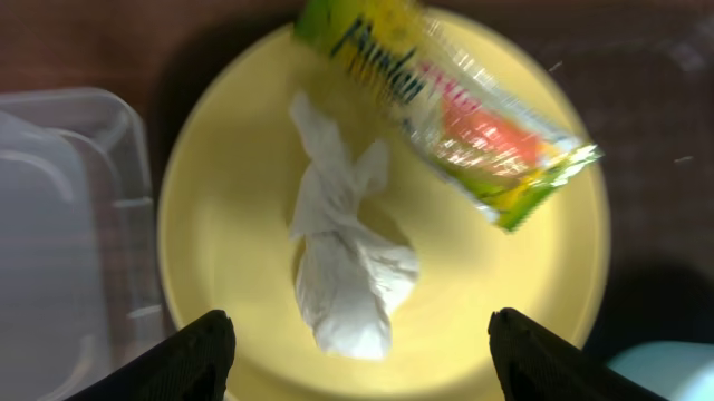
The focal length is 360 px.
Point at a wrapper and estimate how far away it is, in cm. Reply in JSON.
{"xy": [504, 154], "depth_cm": 16.2}
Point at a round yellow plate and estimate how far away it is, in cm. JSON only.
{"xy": [533, 271], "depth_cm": 17.1}
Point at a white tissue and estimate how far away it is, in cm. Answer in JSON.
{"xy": [358, 273], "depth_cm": 15.9}
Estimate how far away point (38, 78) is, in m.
0.148
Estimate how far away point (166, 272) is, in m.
0.131
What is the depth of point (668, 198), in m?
0.192
